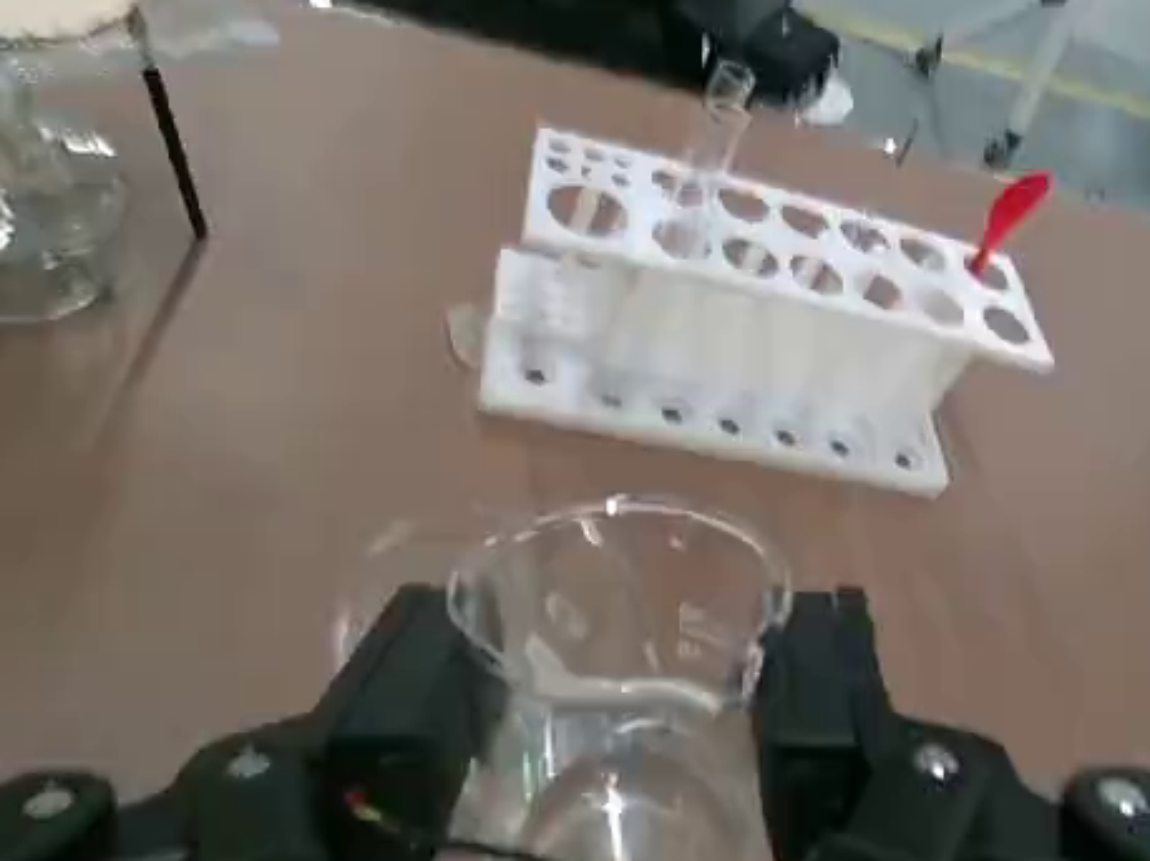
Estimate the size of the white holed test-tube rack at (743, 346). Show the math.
True span ≈ 21.8 cm
Edge pixels: (497, 265), (973, 360)
Apparent span = sqrt((973 - 497)^2 + (360 - 265)^2) = 485 px
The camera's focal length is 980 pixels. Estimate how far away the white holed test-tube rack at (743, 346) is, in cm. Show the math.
Depth = focal length * true span / apparent span = 980 * 21.8 / 485 = 44.0 cm
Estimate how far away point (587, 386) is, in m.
0.425
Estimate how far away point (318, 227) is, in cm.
44.9
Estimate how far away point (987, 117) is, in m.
2.679
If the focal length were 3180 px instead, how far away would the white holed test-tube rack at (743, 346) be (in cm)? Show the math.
Depth = focal length * true span / apparent span = 3180 * 21.8 / 485 = 142.9 cm
